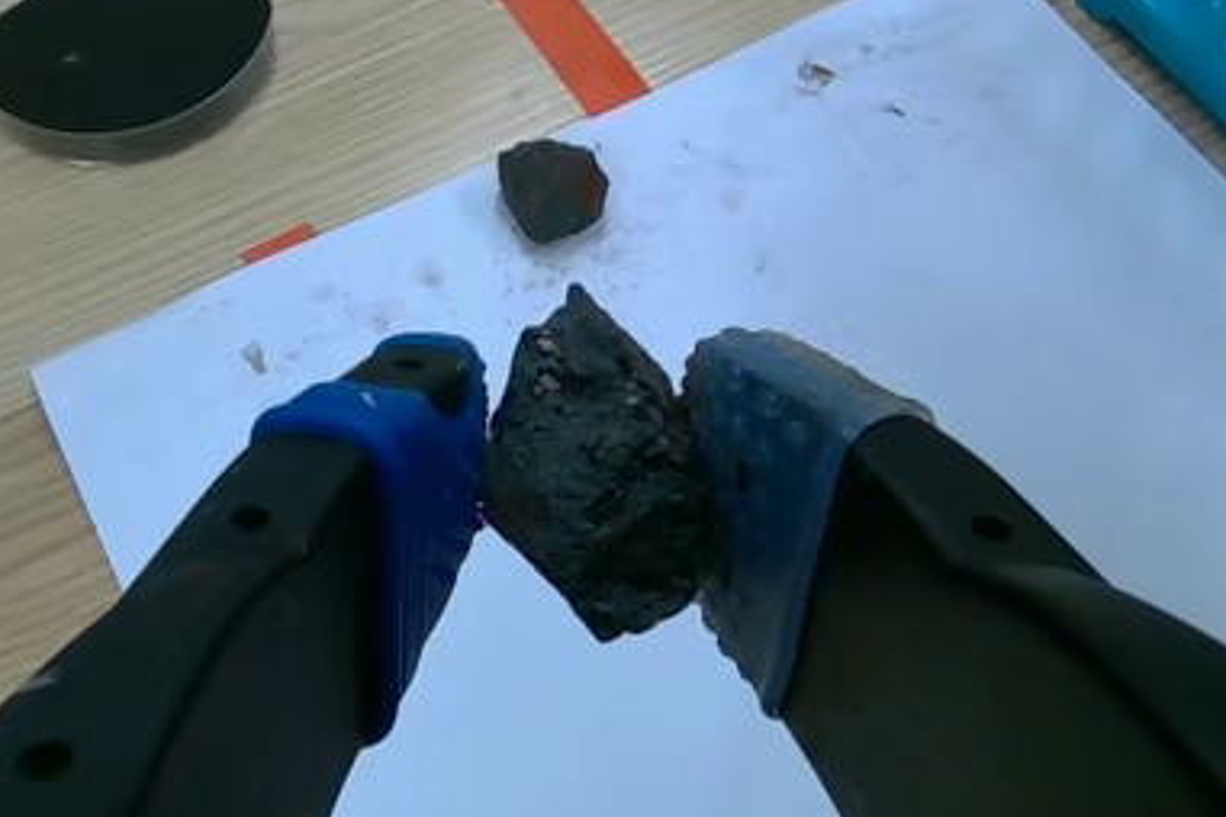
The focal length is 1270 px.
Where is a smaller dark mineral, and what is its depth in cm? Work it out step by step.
Position in the image: (551, 184)
Endpoints: (505, 210), (597, 164)
Size in pixels = sqrt((597 - 505)^2 + (210 - 164)^2) = 103 px
Actual size ≈ 2.6 cm
Distance = focal length * actual size / size in pixels = 1270 * 2.6 / 103 = 32.1 cm
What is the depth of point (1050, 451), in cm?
29.4
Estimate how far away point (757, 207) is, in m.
0.328
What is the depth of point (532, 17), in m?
0.362
